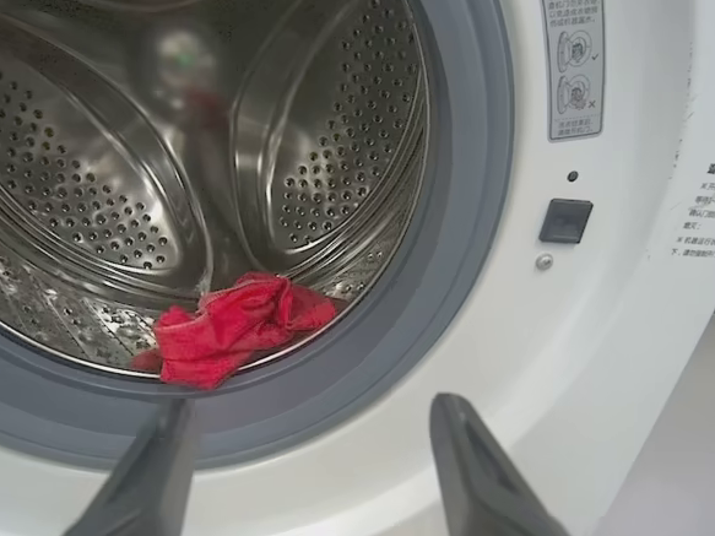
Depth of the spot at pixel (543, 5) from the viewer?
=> 0.249 m
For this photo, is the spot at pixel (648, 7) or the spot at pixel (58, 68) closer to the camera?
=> the spot at pixel (648, 7)
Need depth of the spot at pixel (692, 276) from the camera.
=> 0.307 m
